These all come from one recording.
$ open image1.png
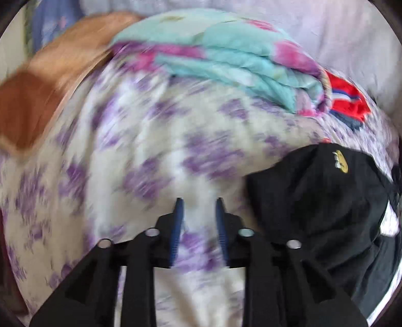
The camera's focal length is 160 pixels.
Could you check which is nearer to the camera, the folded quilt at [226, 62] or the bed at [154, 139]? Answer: The bed
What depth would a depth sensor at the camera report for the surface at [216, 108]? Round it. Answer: 8 inches
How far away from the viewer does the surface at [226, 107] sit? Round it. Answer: 8 inches
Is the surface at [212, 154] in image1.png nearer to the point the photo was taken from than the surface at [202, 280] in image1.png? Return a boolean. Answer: False
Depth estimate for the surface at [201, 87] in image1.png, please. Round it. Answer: 9 inches
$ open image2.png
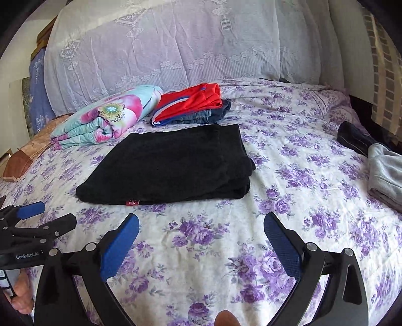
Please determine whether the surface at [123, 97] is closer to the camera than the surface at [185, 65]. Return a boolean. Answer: True
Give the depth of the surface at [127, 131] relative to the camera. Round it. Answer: 17 inches
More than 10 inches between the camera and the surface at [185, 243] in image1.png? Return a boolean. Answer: False
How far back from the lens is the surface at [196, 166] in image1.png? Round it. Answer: 6 inches
